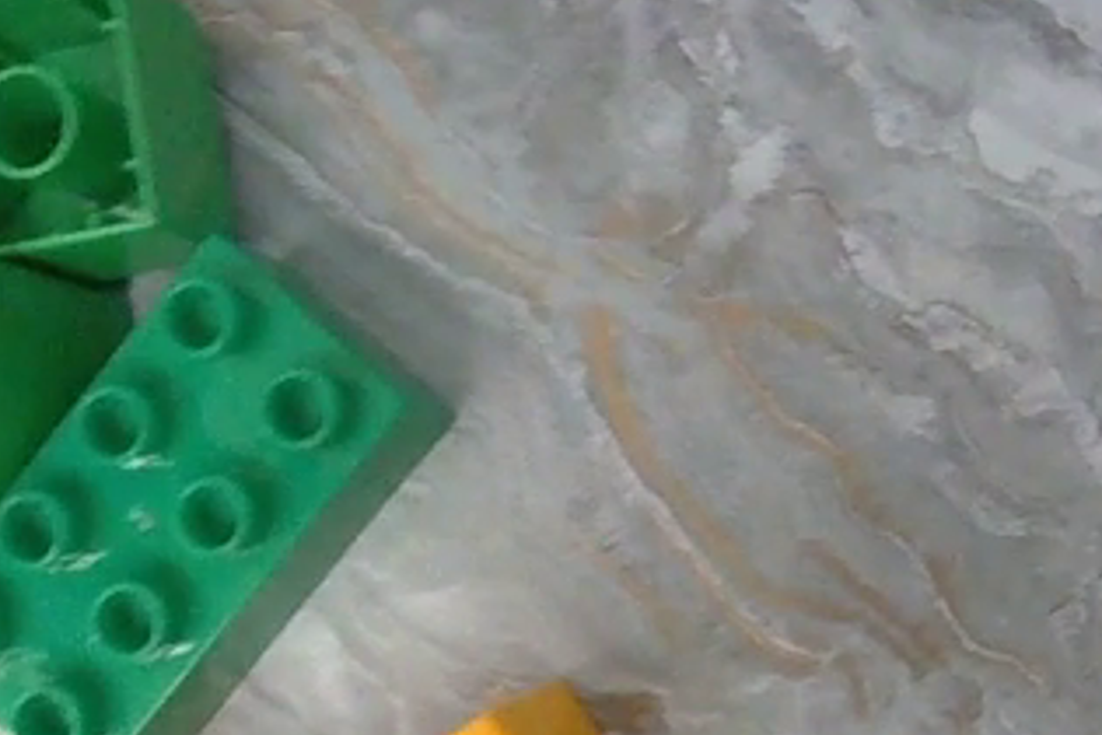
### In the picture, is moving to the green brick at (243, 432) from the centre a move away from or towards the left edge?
Towards

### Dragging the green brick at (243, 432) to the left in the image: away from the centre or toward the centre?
Away from the centre

